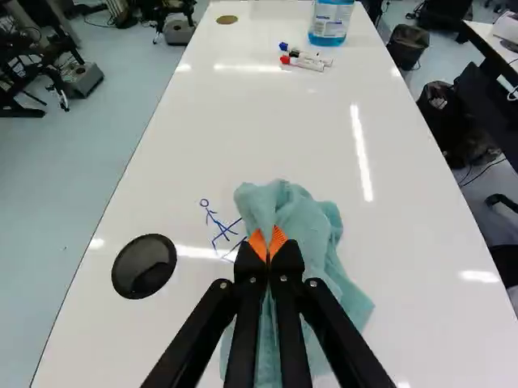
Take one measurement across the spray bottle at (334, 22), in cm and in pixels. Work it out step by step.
Real span ≈ 10.4 cm
Opposite edges: (311, 18), (348, 25)
Span in pixels = √((348 - 311)² + (25 - 18)²) = 38 px
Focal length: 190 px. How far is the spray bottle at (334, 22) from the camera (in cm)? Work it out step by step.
Distance = focal length · real span / span in pixels = 190 · 10.4 / 38 = 52.0 cm
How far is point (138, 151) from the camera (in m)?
0.377
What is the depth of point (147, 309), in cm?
24.6
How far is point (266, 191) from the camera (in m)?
0.179
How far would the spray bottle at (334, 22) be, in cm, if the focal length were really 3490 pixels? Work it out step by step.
Distance = focal length · real span / span in pixels = 3490 · 10.4 / 38 = 955.2 cm
